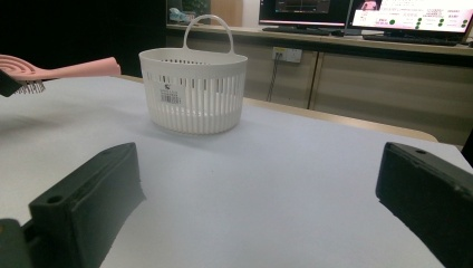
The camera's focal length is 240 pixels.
How wide is the basket at <192, 88> from the gripper's point of view? 14.4 cm
Can you tell how far the hairbrush at <61, 69> is from the camera? 34.5 cm
Please report the distance between the lens and the basket at <192, 88>. 31.1 cm
